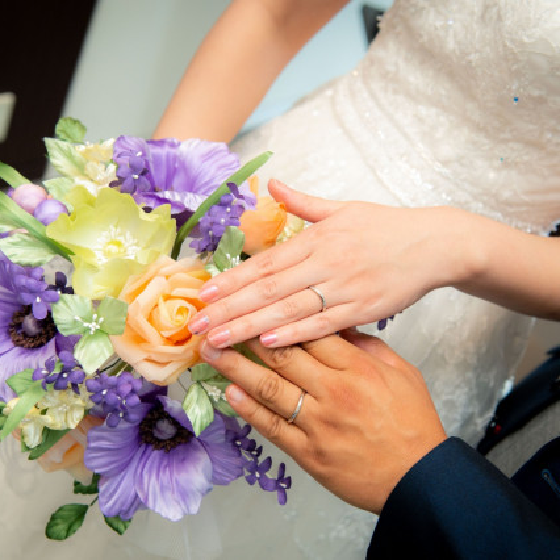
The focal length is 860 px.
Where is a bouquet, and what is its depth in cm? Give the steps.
Location: (108, 320)
Endpoints: (108, 521), (112, 138)
Span in pixels = √((112 - 108)² + (521 - 138)²) = 383 px
Real span ≈ 22.8 cm
Depth = focal length × real span / span in pixels = 860 × 22.8 / 383 = 51.2 cm
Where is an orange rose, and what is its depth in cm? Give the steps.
Location: (162, 318)
Endpoints: (149, 380), (174, 260)
Span in pixels = √((174 - 149)² + (380 - 260)²) = 123 px
Real span ≈ 7.1 cm
Depth = focal length × real span / span in pixels = 860 × 7.1 / 123 = 49.6 cm
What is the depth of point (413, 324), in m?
0.770
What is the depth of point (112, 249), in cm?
49.7
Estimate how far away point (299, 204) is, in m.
0.592
